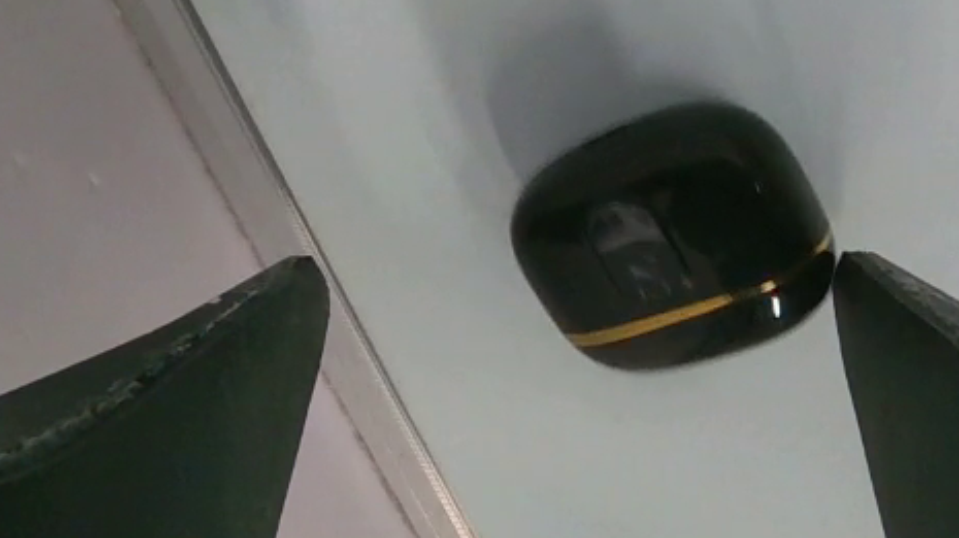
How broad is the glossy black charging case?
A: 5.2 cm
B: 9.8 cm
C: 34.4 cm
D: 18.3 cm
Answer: A
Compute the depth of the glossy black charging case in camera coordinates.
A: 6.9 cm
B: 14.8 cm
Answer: B
